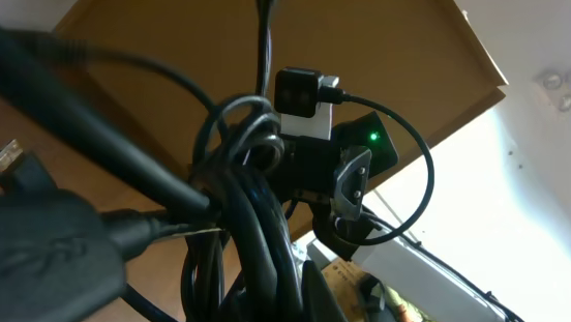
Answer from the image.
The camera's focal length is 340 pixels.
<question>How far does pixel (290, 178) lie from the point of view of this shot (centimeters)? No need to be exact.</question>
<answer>Roughly 35 centimeters from the viewpoint.</answer>
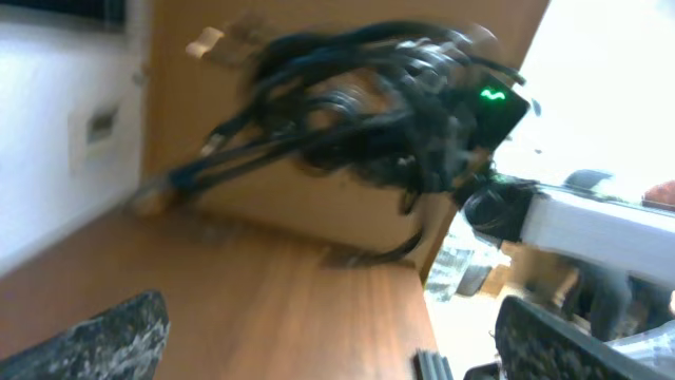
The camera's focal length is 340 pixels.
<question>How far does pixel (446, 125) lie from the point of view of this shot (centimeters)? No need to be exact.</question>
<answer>Roughly 29 centimeters from the viewpoint.</answer>
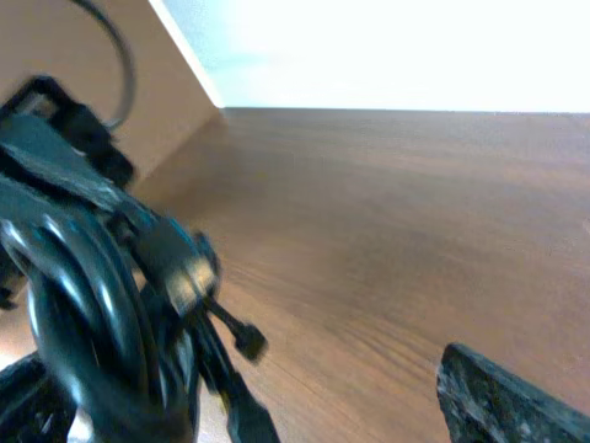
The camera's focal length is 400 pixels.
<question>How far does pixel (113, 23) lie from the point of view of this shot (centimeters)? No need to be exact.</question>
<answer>Roughly 88 centimeters from the viewpoint.</answer>
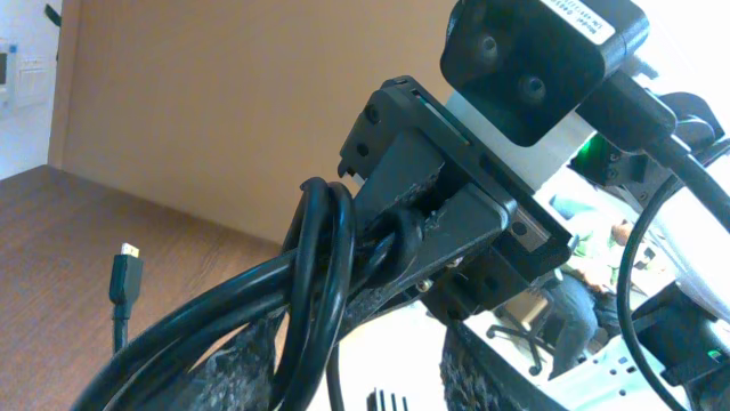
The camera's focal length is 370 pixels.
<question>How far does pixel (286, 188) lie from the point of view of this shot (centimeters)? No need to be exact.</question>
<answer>Roughly 83 centimeters from the viewpoint.</answer>
